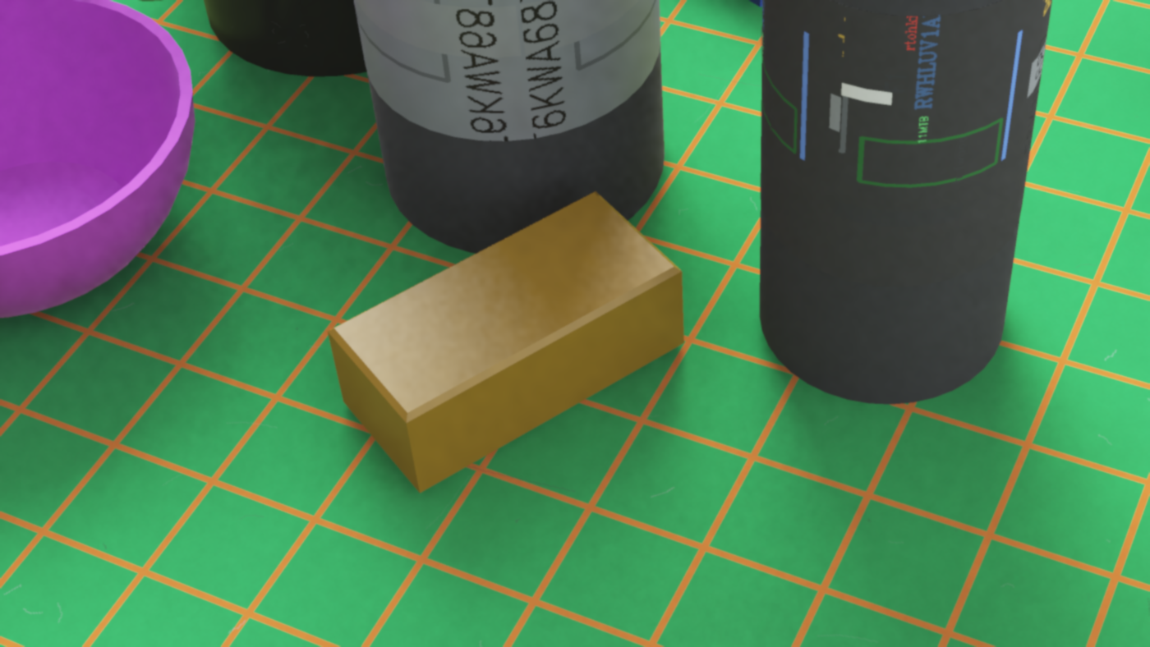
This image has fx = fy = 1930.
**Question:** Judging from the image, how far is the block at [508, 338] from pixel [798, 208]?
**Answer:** About 7 cm

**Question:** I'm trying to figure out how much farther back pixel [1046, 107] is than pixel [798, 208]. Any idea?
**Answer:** About 10 cm

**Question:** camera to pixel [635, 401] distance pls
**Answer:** About 46 cm

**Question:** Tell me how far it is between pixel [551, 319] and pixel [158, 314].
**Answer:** About 11 cm

